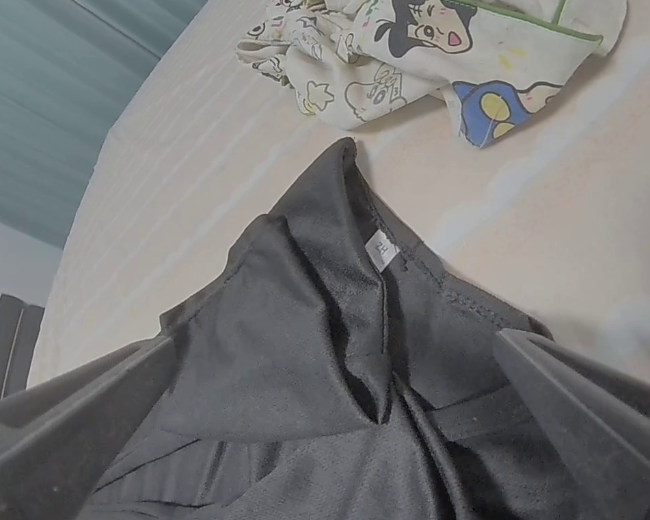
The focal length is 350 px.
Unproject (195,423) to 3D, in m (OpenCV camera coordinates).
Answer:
(-0.077, 0.102, 0.209)

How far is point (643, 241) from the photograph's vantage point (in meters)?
0.100

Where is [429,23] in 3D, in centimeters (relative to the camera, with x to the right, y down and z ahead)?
(5.0, -10.7, 13.6)

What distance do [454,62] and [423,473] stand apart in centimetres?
16.2

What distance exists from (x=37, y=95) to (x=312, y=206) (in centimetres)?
198.1

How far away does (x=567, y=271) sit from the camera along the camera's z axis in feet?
0.387

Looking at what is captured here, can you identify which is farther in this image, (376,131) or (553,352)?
(376,131)

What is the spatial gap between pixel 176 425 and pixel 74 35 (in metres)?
1.773

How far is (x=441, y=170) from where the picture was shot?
0.171m

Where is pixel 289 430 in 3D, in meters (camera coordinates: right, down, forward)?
(-0.016, 0.078, 0.162)

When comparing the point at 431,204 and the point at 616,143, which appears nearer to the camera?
the point at 616,143

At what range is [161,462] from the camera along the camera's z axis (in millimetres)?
231

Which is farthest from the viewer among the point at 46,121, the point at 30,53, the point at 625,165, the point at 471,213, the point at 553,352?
the point at 46,121

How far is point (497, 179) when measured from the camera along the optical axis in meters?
0.149

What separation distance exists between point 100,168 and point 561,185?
125.9 centimetres

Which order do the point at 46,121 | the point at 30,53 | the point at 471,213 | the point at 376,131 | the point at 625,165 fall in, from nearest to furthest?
the point at 625,165, the point at 471,213, the point at 376,131, the point at 30,53, the point at 46,121

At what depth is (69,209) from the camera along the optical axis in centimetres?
196.2

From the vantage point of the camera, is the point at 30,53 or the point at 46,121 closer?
the point at 30,53

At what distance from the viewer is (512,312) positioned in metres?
0.124

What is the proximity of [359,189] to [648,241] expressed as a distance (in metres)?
0.140

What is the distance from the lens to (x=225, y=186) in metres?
0.323

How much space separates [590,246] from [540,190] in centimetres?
3.2

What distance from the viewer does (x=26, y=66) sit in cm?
120.7
